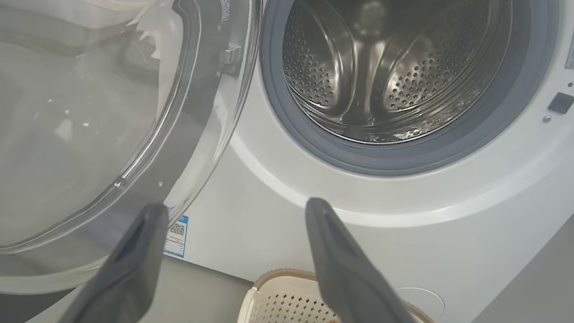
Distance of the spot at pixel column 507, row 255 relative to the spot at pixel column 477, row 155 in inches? 6.3 inches
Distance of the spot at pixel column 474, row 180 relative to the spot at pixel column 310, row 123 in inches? 8.7 inches
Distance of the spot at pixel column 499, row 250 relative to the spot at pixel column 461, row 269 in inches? 2.2 inches
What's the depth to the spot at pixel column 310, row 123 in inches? 18.7 inches
